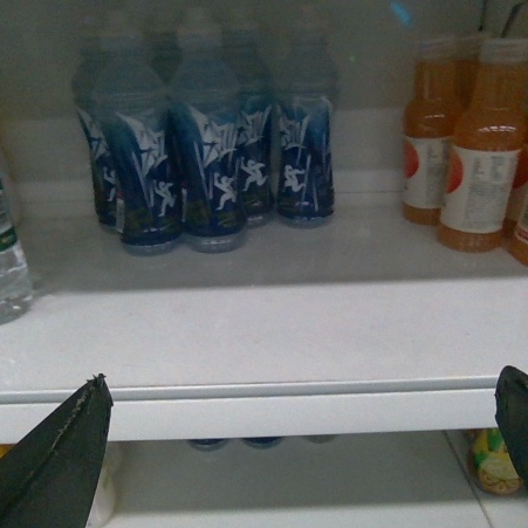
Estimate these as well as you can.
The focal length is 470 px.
true length of the iced tea bottle at (489,131) = 19.3cm
width (the iced tea bottle at (489,131)) = 6.0cm
